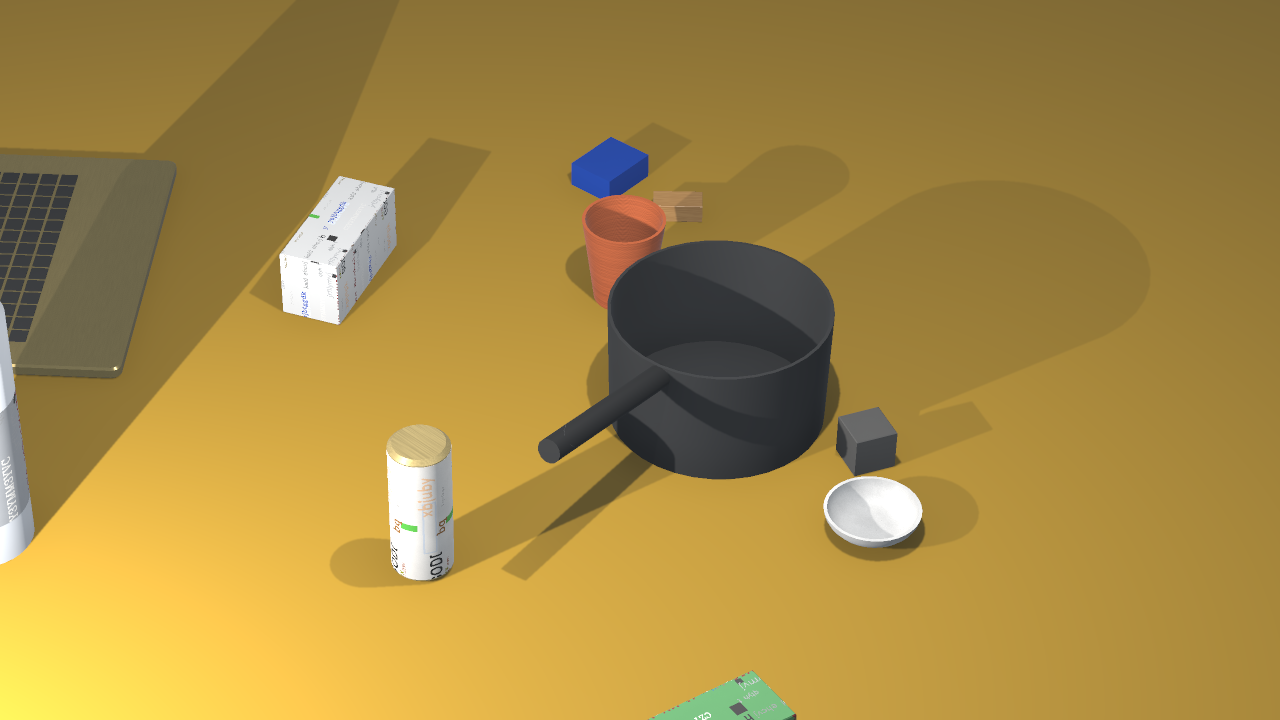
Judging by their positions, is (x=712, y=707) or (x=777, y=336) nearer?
(x=712, y=707)

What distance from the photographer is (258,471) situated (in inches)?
107.28

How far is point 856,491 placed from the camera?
2699mm

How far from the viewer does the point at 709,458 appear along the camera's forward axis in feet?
8.90

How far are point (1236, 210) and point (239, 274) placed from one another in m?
0.97

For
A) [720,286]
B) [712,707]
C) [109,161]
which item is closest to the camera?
[712,707]

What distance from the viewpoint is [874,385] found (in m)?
2.83

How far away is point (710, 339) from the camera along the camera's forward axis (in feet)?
9.43

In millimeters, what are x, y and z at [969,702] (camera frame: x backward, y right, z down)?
(-2518, 266, 277)

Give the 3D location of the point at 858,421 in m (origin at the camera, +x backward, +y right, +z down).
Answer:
(-2.732, 0.192, 0.054)

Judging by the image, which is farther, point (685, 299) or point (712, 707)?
point (685, 299)

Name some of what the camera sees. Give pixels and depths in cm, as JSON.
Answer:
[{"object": "cup", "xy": [619, 237], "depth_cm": 292.9}, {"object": "bowl", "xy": [872, 511], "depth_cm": 269.2}]

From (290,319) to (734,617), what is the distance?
1.852 ft

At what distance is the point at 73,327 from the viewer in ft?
9.38

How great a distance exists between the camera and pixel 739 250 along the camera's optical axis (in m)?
2.81

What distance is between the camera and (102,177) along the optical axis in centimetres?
304.6

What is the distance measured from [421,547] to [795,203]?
0.65 m

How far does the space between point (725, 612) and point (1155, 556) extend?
37.7cm
